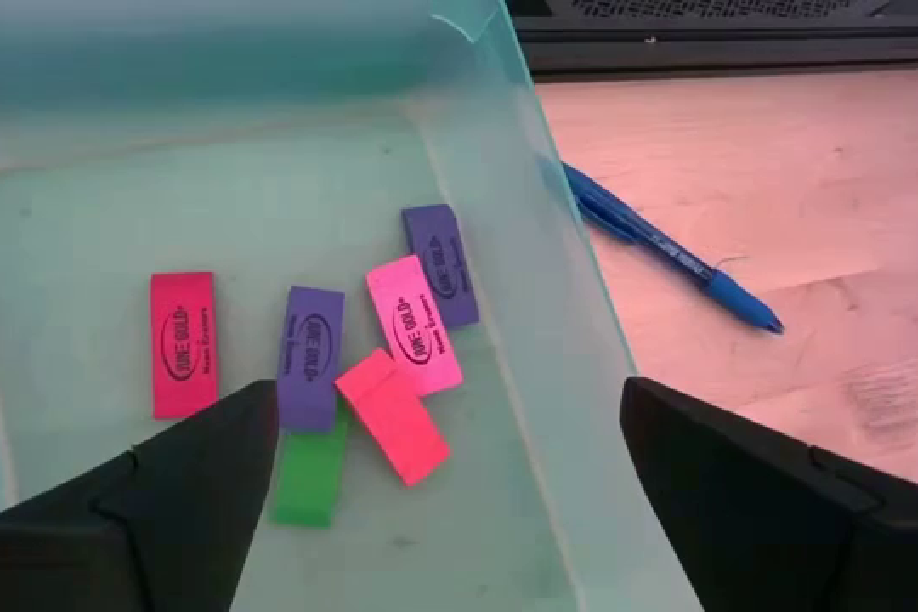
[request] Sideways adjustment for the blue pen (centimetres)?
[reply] 7.7 centimeters right.
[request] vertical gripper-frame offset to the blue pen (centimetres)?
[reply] 1.5 centimeters up.
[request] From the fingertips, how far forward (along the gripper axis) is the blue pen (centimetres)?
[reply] ~14.2 centimeters.
